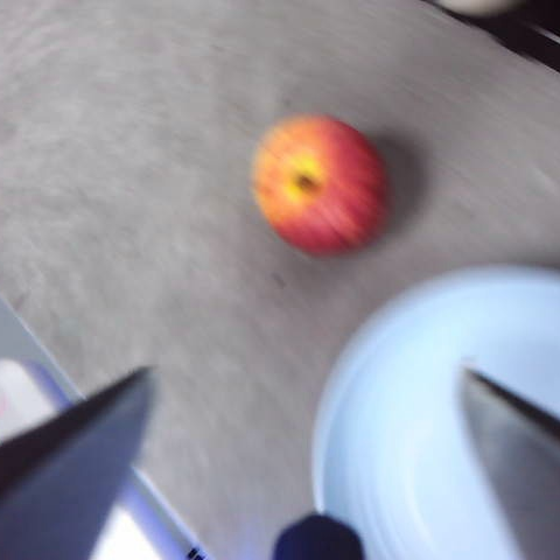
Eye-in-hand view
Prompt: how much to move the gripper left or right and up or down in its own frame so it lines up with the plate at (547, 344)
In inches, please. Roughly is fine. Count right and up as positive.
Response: [5, -2]

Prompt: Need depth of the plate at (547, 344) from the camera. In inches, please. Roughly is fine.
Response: 11

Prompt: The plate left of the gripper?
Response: no

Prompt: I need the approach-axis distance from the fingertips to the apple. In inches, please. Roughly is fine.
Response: 7

